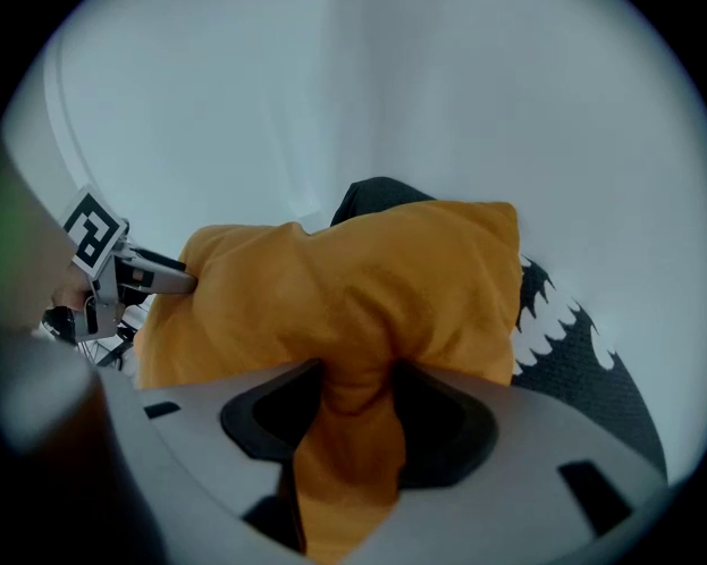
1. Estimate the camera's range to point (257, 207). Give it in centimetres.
76.8 cm
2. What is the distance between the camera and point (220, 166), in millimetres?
550 mm
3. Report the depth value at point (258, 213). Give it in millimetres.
796 mm
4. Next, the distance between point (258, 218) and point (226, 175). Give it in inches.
10.6 in
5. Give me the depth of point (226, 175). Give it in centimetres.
58.9 cm
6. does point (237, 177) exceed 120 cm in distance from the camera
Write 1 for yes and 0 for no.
0
